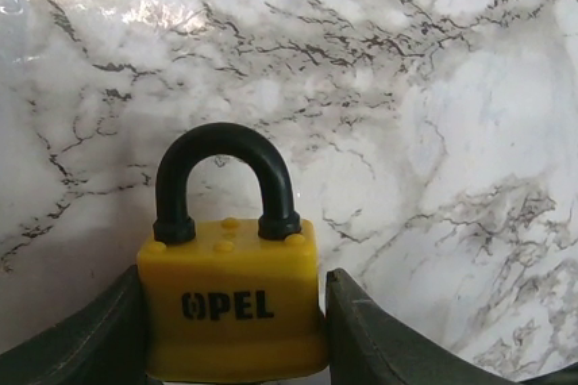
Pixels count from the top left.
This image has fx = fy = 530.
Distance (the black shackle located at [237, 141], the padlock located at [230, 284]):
3 cm
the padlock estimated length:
6 cm
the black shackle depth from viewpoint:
12 cm
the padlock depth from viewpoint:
12 cm
